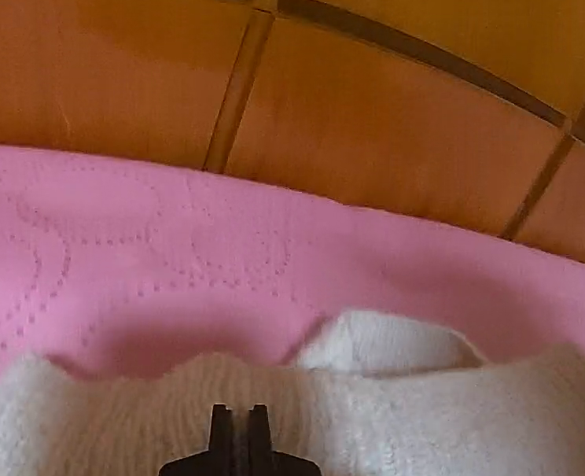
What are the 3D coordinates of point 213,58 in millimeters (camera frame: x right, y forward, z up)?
(-59, 362, 143)

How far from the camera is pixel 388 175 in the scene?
479 millimetres

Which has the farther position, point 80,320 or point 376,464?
point 80,320

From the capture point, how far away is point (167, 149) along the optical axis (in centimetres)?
40.0

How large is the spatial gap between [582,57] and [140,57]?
45.4 cm

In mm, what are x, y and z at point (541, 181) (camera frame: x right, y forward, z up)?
(307, 539, 77)

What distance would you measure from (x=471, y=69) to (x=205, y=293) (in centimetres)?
33.4

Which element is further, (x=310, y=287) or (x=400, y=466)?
(x=310, y=287)

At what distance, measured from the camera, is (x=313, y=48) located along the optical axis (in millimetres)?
378

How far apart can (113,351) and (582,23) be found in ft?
1.751

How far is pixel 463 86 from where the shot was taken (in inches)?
17.08

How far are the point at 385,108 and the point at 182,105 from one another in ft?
0.596

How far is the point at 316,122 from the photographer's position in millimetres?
423

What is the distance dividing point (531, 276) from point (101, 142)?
0.448m

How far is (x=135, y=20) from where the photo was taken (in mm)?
325

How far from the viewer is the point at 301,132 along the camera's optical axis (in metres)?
0.426

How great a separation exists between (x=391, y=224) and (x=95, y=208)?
25.6 centimetres

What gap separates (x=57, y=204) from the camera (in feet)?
0.949

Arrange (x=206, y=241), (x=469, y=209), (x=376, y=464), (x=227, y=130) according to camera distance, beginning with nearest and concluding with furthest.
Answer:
(x=376, y=464) → (x=206, y=241) → (x=227, y=130) → (x=469, y=209)

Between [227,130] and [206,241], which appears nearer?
[206,241]

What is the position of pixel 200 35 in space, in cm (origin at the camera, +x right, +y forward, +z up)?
(-6.7, 34.7, 15.8)

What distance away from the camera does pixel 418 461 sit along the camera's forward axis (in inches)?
5.96

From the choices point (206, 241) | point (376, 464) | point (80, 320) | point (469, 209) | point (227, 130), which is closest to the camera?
point (376, 464)
